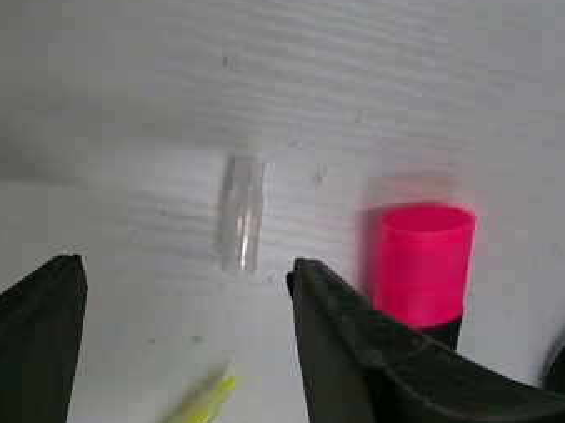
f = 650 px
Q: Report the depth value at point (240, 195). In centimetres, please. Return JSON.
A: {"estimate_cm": 17.8}
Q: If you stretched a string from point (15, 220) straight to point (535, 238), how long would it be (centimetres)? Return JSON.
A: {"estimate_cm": 15.2}
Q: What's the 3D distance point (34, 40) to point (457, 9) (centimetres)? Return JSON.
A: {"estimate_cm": 10.4}
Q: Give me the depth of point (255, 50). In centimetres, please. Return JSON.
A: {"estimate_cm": 16.0}
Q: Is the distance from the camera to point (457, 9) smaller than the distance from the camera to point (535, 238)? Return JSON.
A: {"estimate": true}
